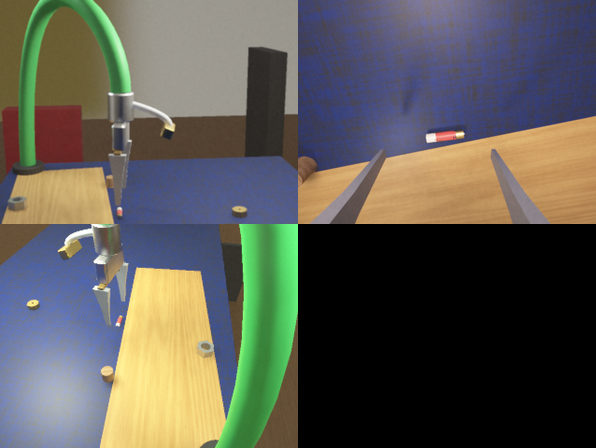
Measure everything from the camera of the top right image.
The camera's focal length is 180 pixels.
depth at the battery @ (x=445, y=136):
201 millimeters
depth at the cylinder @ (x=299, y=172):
202 millimeters
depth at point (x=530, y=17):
166 millimeters
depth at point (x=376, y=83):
188 millimeters
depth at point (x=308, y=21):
165 millimeters
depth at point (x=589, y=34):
172 millimeters
